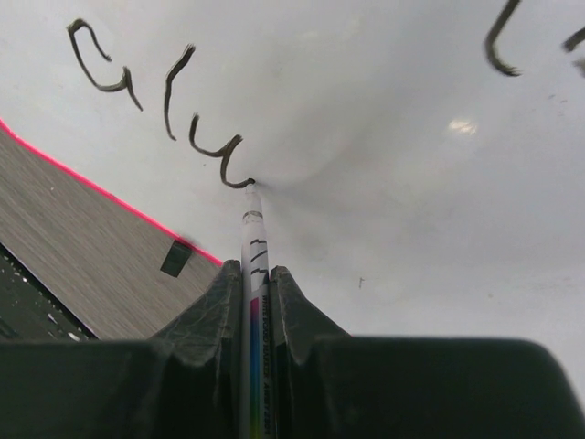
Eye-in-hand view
Operator: Say which is nearer to the lens: the point at (122, 130) or the point at (574, 281). Reply in plain English.
Robot: Between the point at (122, 130) and the point at (574, 281), the one closer to the camera is the point at (574, 281).
Operator: how far the point at (574, 281) from the point at (557, 76)
Measure in centimeters. A rough figure will do. Reply in plain English.
Robot: From the point at (574, 281) to the point at (557, 76) it is 9 centimeters.
Operator: Which is closer: the point at (281, 223), the point at (351, 199)? Reply in plain English.
Robot: In this photo, of the point at (281, 223) and the point at (351, 199), the one closer to the camera is the point at (351, 199).
Operator: Is the separation between the point at (557, 76) and the camera under 24 centimeters? Answer yes or no.
Robot: Yes.
Operator: For the point at (564, 262) and the point at (277, 272), which is farther from the camera? Reply in plain English.
Robot: In terms of distance to the camera, between the point at (564, 262) and the point at (277, 272) the larger belongs to the point at (564, 262).
